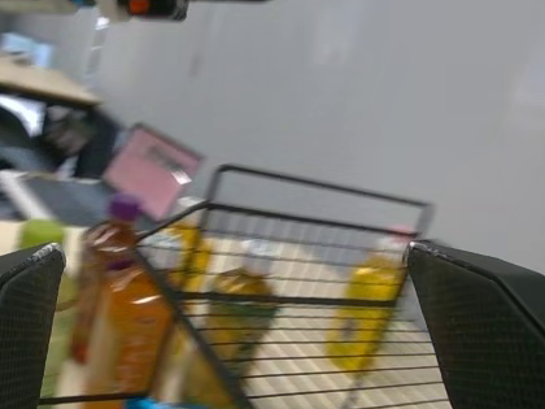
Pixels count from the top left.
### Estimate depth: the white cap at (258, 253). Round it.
40 cm

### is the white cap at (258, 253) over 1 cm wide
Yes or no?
Yes

